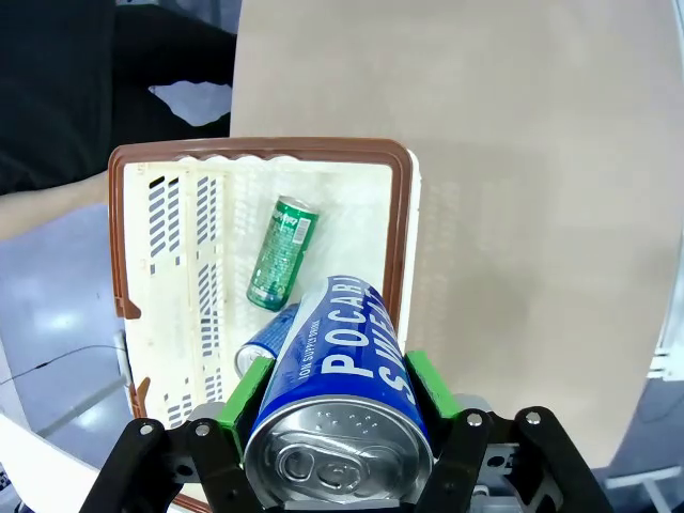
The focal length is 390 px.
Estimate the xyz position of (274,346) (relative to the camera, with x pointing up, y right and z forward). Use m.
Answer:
(-0.083, -0.065, 0.376)

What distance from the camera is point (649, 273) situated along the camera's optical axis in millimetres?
376

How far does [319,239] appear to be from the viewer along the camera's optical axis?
46.8 cm

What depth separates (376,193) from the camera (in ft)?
1.444

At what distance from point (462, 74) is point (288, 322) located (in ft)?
1.133

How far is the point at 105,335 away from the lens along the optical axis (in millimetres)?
1737

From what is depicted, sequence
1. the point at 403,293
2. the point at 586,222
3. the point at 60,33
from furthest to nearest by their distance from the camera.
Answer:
the point at 60,33
the point at 586,222
the point at 403,293

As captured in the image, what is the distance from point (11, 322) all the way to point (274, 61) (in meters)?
2.821

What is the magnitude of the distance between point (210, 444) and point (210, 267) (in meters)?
0.397

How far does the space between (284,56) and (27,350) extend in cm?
275.0

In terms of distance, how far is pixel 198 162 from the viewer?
26.9 centimetres

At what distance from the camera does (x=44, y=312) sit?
1863 mm

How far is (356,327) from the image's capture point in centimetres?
14.0

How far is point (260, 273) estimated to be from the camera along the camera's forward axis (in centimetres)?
44.4

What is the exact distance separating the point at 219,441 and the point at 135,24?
785mm

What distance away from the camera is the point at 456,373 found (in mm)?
460

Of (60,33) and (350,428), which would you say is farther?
(60,33)

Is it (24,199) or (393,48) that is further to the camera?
(24,199)

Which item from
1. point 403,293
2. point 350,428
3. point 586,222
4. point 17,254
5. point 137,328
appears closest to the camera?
point 350,428

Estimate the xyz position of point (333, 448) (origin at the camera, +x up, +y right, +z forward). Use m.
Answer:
(-0.050, -0.002, 0.096)

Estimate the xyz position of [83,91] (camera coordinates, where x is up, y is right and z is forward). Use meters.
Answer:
(0.280, -0.417, 0.489)

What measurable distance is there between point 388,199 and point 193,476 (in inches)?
15.02
